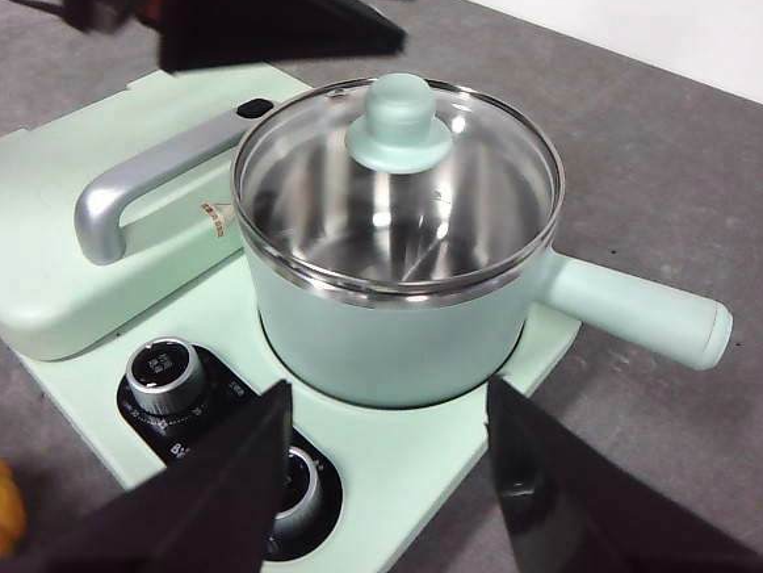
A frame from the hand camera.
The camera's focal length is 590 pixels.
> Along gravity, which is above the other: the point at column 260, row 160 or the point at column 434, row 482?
point at column 260, row 160
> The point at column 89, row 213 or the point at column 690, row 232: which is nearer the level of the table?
point at column 690, row 232
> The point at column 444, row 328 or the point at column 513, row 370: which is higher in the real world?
point at column 444, row 328
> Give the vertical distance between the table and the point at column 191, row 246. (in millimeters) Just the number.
81
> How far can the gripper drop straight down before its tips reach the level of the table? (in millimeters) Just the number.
210
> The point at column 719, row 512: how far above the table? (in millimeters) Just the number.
0
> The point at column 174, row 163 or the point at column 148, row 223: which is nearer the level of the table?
point at column 148, row 223
